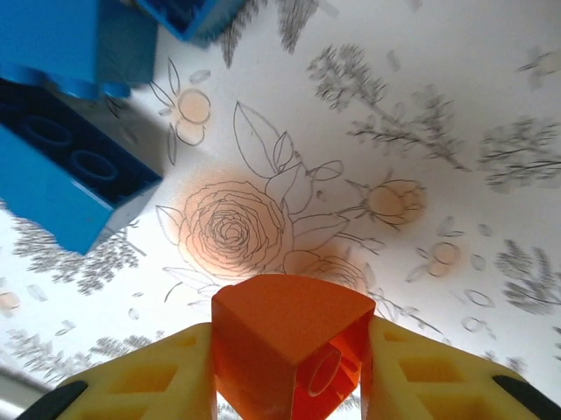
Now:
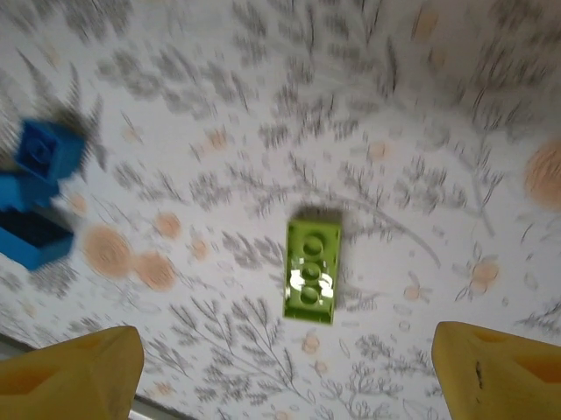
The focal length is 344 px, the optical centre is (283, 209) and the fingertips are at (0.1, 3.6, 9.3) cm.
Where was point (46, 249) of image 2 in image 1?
[121, 210]
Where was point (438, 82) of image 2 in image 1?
out of view
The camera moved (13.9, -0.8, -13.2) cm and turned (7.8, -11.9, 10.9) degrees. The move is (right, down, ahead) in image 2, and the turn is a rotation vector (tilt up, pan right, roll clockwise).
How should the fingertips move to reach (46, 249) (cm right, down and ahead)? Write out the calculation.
Same point in image 1: (121, 210)
Lens distortion: small
Corrected for the turn = (121, 210) rotated by (-7.8, 11.9, -10.9) degrees = (207, 278)
Disparity in x = 207 − 46 = 161 px
Pixels from centre = 207 − 283 = -76 px
Depth = (focal length × move right − pixels from centre × move ahead) ÷ disparity = (344 × 13.9 − (-76) × (-13.2)) ÷ 161 = (4781.6 − 1003.2) ÷ 161 = 3778.4 ÷ 161 = 23.5 cm
Right of the camera ≈ -16.5 cm
Down from the camera ≈ 2.8 cm
From the fingertips = (right, down, depth) − fingertips = (-16.5, 2.8, 23.5) − (0.1, 3.6, 9.3) = (-16.6, -0.8, 14.2) cm
Between the fingers? no
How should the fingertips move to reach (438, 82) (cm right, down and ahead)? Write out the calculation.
Same point in image 1: out of view, so can't triangulate
Estimated depth ≈ 17.9 cm
Right of the camera ≈ 8.2 cm
Down from the camera ≈ -6.7 cm
From the fingertips = (right, down, depth) − fingertips = (8.2, -6.7, 17.9) − (0.1, 3.6, 9.3) = (8.1, -10.3, 8.6) cm
Between the fingers? no
